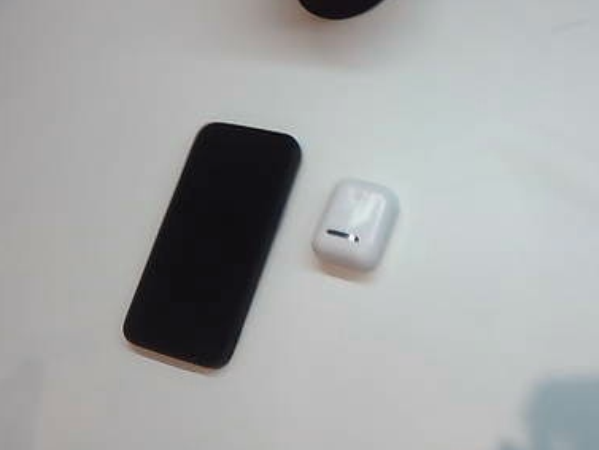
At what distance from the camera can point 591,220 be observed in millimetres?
414

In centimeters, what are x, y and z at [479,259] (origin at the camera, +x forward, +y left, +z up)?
(42.8, -10.8, -2.1)

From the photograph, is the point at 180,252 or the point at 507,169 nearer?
the point at 507,169

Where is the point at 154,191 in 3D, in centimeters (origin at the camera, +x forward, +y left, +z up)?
(53.1, 10.5, 2.4)

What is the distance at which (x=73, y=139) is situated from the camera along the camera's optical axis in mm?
577

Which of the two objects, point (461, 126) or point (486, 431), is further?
point (461, 126)

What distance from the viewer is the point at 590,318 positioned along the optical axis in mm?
393

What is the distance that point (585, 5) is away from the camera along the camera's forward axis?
18.41 inches

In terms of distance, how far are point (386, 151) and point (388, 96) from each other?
0.04 meters

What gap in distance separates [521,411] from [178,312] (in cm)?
22.3

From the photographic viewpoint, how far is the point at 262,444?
431mm

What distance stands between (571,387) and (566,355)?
0.058ft

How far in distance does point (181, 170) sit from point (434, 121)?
0.605 ft

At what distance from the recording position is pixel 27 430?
492 mm

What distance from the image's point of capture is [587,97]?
1.455 feet

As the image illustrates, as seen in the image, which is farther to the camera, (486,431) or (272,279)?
(272,279)

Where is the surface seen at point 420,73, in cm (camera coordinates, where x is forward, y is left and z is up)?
(49.1, -8.2, 10.2)

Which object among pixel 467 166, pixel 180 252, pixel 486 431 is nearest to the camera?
pixel 486 431

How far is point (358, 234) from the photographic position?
438mm

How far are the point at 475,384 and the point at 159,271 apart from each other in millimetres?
221

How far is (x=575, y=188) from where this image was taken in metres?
0.42

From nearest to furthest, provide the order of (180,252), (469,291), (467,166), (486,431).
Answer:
(486,431) < (469,291) < (467,166) < (180,252)

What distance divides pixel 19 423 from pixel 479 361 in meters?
0.31
